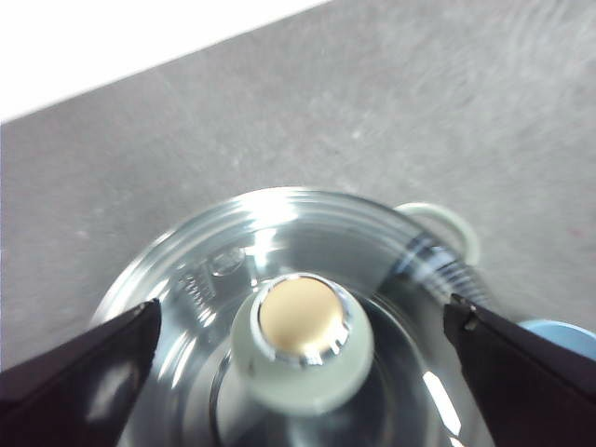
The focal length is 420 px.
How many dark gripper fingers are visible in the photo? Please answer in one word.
Two

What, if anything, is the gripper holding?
The gripper is not holding anything.

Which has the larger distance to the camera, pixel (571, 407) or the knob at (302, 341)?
The knob at (302, 341).

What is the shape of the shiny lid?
Round

